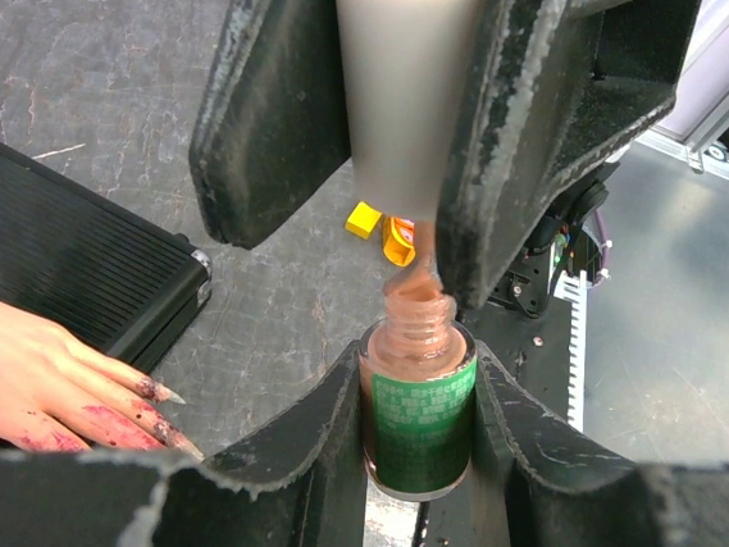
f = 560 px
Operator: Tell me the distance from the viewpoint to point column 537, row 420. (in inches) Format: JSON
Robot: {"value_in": 3.5}
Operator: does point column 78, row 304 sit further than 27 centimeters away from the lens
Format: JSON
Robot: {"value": true}
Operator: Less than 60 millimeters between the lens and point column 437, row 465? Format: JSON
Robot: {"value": false}
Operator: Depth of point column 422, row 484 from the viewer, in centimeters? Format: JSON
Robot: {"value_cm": 11.6}
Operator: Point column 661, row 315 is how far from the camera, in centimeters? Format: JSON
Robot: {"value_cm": 56.9}
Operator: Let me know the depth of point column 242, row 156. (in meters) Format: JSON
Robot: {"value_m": 0.063}
